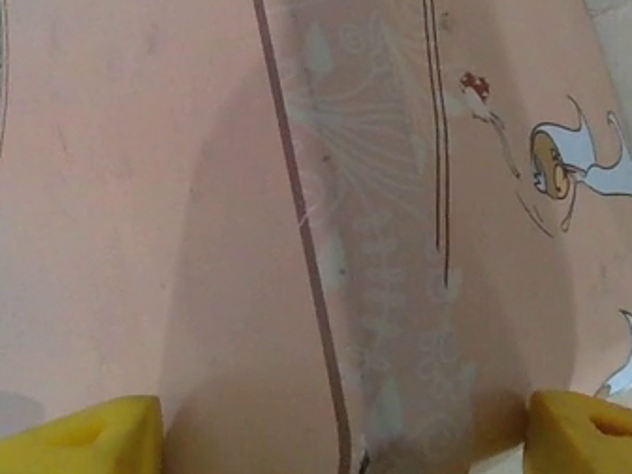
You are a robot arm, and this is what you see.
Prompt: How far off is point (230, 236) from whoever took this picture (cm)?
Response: 8.3 cm

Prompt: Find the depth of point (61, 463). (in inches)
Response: 3.0 in

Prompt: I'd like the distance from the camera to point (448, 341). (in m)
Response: 0.081 m

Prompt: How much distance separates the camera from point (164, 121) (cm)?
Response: 9.1 cm

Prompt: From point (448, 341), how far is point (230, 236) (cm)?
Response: 2.6 cm

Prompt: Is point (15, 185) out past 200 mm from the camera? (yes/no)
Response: no

